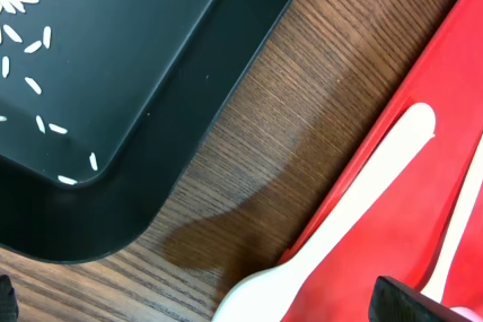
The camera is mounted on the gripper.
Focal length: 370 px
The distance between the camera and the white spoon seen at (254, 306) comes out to 14.9 cm.
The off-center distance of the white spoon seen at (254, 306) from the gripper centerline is 2.4 cm right.
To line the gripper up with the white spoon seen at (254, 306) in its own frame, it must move 4.5 cm down.
